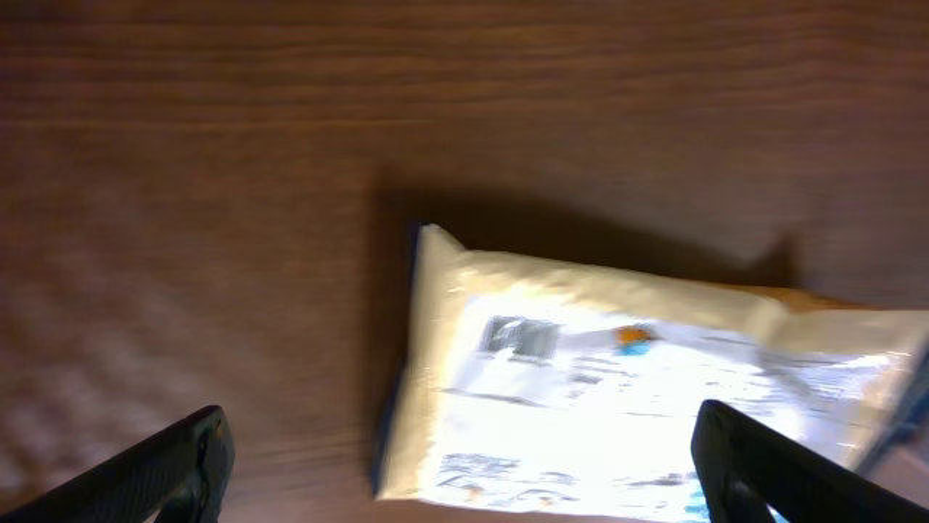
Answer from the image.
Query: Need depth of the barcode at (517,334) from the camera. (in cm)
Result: 17.3
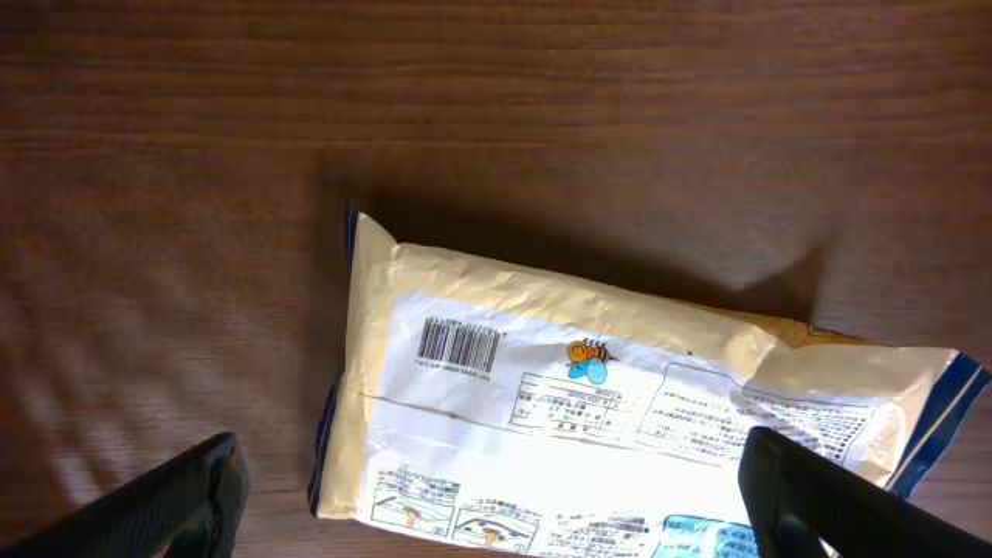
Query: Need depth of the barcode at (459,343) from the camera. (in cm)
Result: 16.5
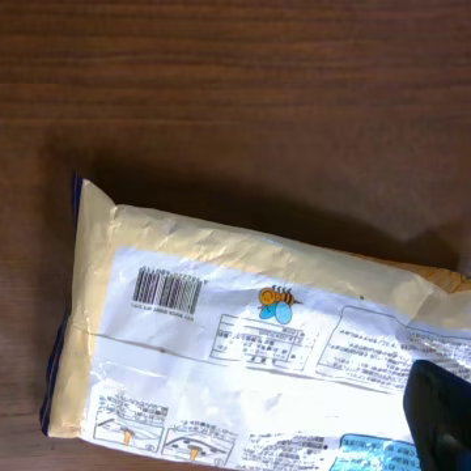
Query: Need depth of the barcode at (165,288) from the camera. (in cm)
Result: 16.4
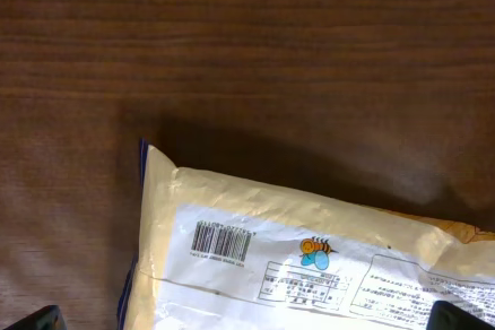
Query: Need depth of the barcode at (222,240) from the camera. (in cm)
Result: 16.5
